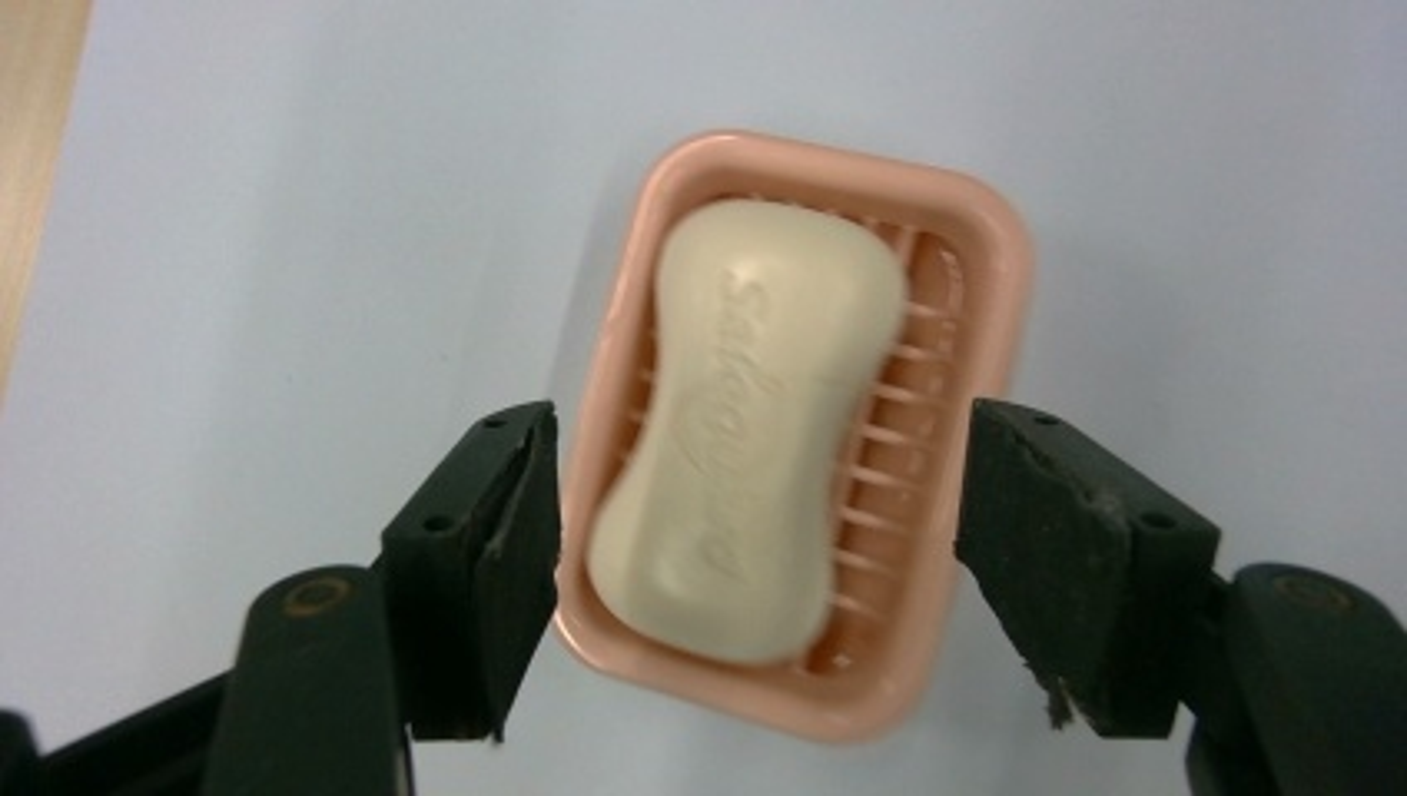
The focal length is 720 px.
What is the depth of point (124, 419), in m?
0.216
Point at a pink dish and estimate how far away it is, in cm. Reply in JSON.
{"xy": [977, 280], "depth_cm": 16.1}
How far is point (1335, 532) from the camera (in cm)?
16.3
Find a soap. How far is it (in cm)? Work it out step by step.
Location: (741, 436)
Endpoints: (692, 651), (801, 207)
Apparent size = √((801 - 692)² + (651 - 207)²) = 457 px
Actual size ≈ 9.5 cm
Depth = focal length · actual size / apparent size = 720 · 9.5 / 457 = 15.0 cm
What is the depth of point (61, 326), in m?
0.220
